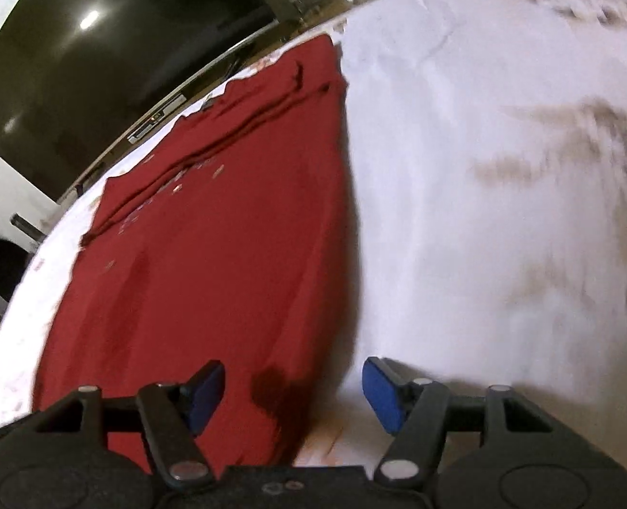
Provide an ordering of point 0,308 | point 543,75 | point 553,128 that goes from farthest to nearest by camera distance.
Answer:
1. point 0,308
2. point 543,75
3. point 553,128

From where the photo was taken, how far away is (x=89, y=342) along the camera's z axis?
0.28m

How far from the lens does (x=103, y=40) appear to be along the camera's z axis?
83.0cm

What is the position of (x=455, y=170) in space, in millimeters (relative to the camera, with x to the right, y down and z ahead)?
(89, -54, 208)

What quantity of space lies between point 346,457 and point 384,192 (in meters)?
0.16

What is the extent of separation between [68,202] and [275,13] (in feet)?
3.92

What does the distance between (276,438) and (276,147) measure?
0.812ft

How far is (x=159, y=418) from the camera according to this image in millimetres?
73

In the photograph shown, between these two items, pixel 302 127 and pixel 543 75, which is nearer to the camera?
pixel 543 75

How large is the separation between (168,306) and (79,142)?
1233 mm

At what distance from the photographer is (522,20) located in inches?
10.87

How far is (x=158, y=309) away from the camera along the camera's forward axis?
256 mm

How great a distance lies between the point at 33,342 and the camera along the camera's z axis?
434mm

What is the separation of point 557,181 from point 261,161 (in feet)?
0.79

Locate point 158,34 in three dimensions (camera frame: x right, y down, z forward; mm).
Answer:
(-454, -682, 863)

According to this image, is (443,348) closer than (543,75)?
Yes

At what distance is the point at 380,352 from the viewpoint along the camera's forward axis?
16.3cm

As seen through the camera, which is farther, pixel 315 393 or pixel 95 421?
pixel 315 393

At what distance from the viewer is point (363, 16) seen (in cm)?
47.9

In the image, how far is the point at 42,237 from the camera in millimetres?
1497

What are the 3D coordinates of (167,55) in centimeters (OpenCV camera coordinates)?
(-43.9, -63.2, 92.3)

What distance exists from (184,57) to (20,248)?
71.13 inches

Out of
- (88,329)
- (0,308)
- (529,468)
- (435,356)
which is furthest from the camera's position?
(0,308)
